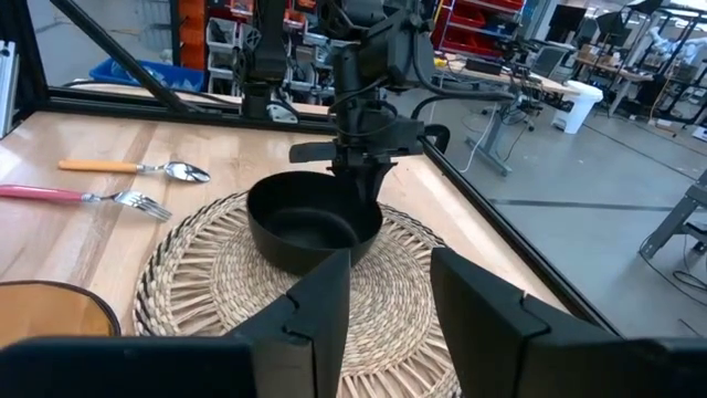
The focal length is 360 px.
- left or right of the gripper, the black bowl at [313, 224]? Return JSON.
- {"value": "left"}
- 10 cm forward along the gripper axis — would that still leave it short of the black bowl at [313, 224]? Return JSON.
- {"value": true}
